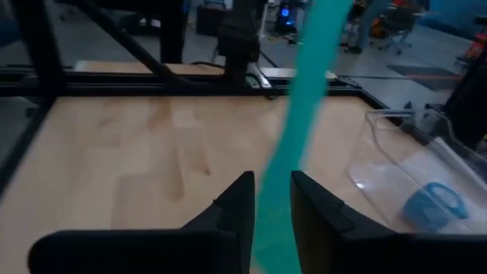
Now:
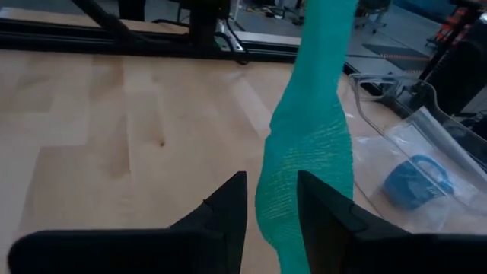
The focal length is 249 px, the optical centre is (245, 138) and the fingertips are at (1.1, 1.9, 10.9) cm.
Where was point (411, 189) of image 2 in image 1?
[426, 213]
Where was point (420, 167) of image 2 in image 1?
[433, 194]
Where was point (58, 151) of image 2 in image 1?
[130, 180]
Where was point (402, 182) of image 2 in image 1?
[418, 207]
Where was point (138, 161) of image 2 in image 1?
[190, 187]
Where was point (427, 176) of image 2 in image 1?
[438, 203]
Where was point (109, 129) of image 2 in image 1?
[166, 161]
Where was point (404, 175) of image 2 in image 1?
[420, 201]
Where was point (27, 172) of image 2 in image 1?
[110, 197]
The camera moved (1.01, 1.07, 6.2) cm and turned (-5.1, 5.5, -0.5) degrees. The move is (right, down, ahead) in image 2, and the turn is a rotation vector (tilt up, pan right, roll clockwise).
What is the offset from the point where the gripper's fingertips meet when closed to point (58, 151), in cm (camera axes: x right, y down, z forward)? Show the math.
Same point in image 1: (130, 180)
Lens distortion: small
Corrected for the turn = (130, 180) rotated by (5.1, -5.5, 0.5) degrees = (101, 158)
Shift in x = 101 - 58 = 43 px
Pixels from centre = 101 - 245 = -144 px
Depth = (focal length * move right - pixels from centre * move ahead) / shift = (249 * 1.01 - (-144) * 6.2) / 43 = (251.49 - (-892.8)) / 43 = 1144.29 / 43 = 26.6 cm
Right of the camera: about -20.3 cm
Down from the camera: about 1.4 cm
From the fingertips = (right, down, depth) - fingertips = (-20.3, 1.4, 26.6) - (1.1, 1.9, 10.9) = (-21.4, -0.5, 15.7) cm
Between the fingers? no
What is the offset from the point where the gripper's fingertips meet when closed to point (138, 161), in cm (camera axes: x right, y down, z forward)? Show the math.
Same point in image 1: (190, 187)
Lens distortion: small
Corrected for the turn = (190, 187) rotated by (5.1, -5.5, 0.5) degrees = (165, 165)
Shift in x = 165 - 138 = 27 px
Pixels from centre = 165 - 245 = -80 px
Depth = (focal length * move right - pixels from centre * move ahead) / shift = (249 * 1.01 - (-80) * 6.2) / 27 = (251.49 - (-496)) / 27 = 747.49 / 27 = 27.7 cm
Right of the camera: about -12.1 cm
Down from the camera: about 2.6 cm
From the fingertips = (right, down, depth) - fingertips = (-12.1, 2.6, 27.7) - (1.1, 1.9, 10.9) = (-13.2, 0.7, 16.8) cm
Between the fingers? no
